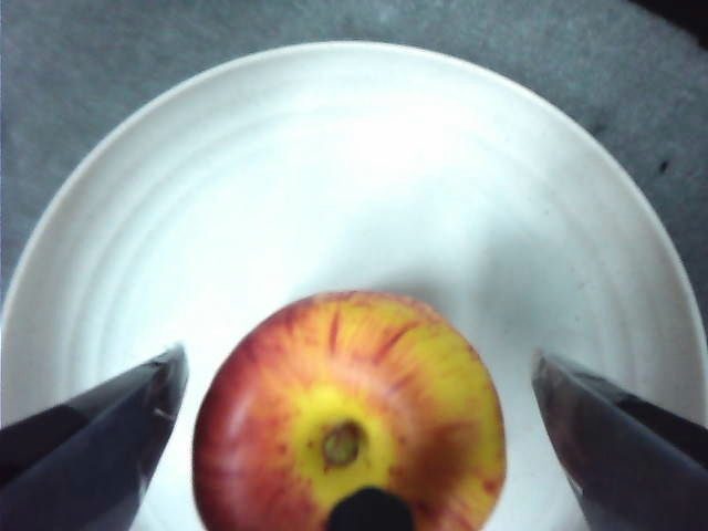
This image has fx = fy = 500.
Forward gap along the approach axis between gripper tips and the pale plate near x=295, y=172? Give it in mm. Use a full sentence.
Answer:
Along the gripper's pointing direction, the pale plate near x=295, y=172 lies ahead of the fingertips by 58 millimetres.
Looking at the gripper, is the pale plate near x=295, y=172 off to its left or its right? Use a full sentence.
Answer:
Compared with the jaws, the pale plate near x=295, y=172 is off to the left.
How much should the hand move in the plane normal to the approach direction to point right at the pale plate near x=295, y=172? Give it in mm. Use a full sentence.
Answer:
Aligning the claw with the pale plate near x=295, y=172 in gripper coordinates takes 23 millimetres to the left and 40 millimetres up.
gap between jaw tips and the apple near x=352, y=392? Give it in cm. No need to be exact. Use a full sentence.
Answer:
The apple near x=352, y=392 sits 4 centimetres from the gripper's fingertips.
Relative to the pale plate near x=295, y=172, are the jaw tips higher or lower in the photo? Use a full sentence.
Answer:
The jaw tips are lower in the photo.
